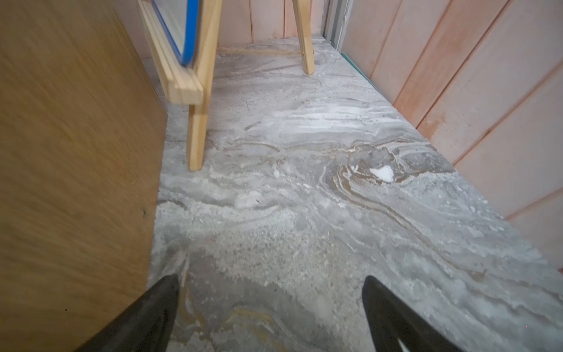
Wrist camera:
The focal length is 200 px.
| gripper centering move for the blue-rimmed whiteboard easel located at 195,76 | 59 millimetres left / 83 millimetres up |
| TCP to the blue-rimmed whiteboard easel located at 195,76 along tool axis | 101 millimetres |
